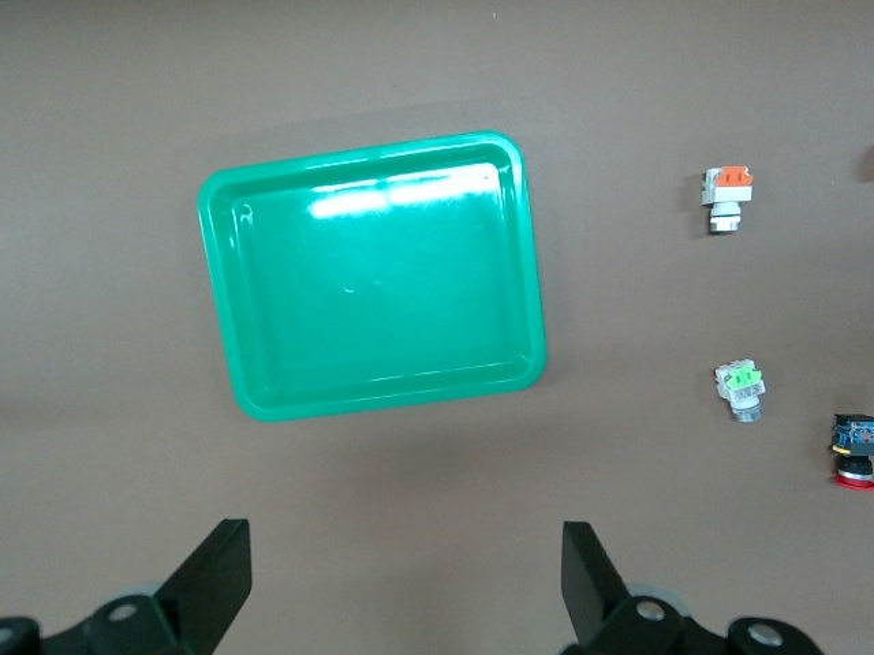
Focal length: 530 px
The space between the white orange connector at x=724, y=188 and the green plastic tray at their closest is 18 cm.
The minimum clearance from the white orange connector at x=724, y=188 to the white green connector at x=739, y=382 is 14 cm.
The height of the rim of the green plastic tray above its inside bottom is 3 cm.
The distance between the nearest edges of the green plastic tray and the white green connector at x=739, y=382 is 19 cm.
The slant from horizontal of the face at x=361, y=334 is 0°.
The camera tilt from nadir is 8°.
